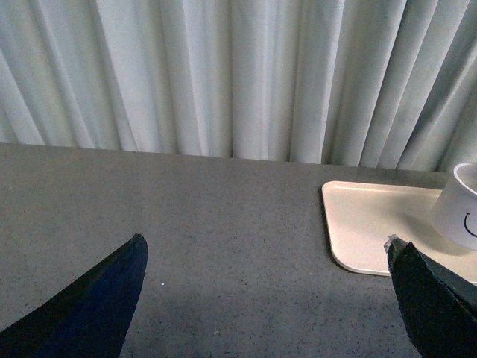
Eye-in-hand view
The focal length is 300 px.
Query: How far in front of the end effector tip, along its axis, is the mug?
a) 9.4 cm b) 35.9 cm c) 14.7 cm d) 23.0 cm
Result: d
Query: What's the lateral misalignment of the mug relative to the jaws?
a) right 26.8 cm b) left 26.8 cm
Result: a
